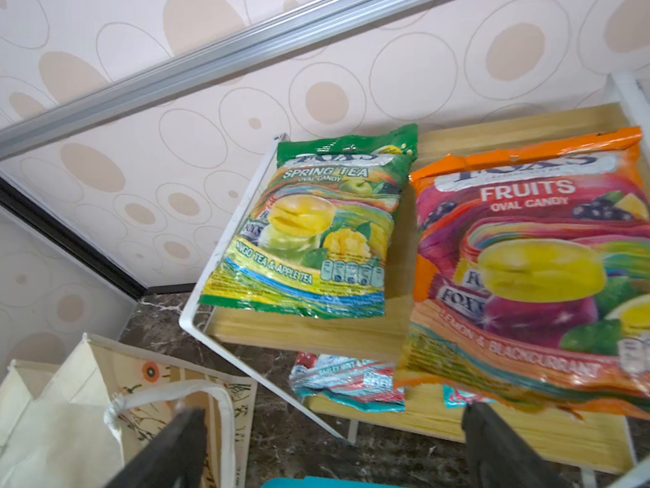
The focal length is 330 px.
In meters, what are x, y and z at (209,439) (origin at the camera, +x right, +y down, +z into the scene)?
(-0.138, 0.220, 0.406)

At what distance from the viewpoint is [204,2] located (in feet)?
1.176

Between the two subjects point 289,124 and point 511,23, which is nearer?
point 511,23

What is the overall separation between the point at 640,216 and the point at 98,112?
0.576 metres

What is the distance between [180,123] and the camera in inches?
19.43

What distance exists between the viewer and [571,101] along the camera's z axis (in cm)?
37.6

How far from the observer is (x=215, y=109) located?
18.37 inches

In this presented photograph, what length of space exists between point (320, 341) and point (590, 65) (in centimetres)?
40.4

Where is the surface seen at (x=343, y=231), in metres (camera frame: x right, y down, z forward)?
(0.012, -0.008, 0.211)

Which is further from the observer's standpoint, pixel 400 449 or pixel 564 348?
pixel 400 449

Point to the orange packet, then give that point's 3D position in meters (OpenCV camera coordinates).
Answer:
(551, 257), at (0.107, 0.006, 0.150)

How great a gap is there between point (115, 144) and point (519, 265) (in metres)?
0.607

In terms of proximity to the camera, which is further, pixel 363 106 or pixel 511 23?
pixel 363 106

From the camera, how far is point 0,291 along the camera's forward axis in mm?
650

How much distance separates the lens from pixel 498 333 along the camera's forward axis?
15.0 centimetres

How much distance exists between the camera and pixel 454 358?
15.5 cm

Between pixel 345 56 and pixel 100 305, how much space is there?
0.800 m

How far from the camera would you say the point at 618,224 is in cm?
14.7
